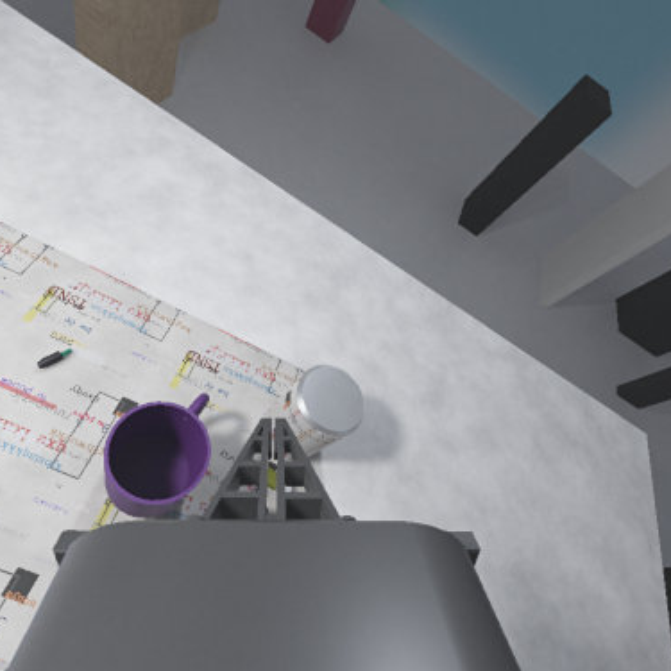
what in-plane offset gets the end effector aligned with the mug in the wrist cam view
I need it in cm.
Left by 12.4 cm; down by 19.3 cm
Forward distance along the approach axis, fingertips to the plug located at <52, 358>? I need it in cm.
24.0 cm
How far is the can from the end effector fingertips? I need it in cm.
23.4 cm
